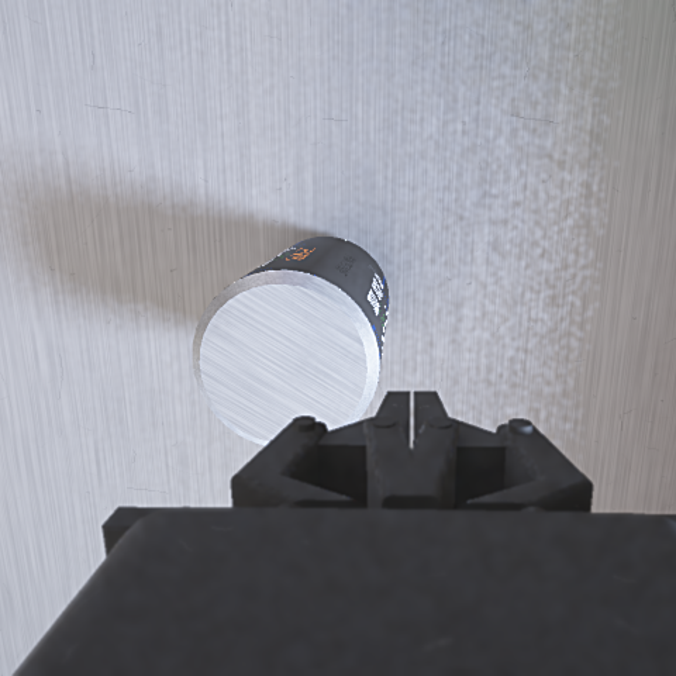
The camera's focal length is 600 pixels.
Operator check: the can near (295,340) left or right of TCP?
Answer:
Easy: left.
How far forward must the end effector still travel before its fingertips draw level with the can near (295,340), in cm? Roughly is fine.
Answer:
Estimated 7 centimetres.
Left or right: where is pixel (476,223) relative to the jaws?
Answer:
Pixel (476,223)? right.
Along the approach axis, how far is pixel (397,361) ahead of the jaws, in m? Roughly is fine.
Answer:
Still 0.19 metres.
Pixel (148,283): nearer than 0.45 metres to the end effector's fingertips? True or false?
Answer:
true
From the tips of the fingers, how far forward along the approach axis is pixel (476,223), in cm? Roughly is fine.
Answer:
Around 19 centimetres to go.
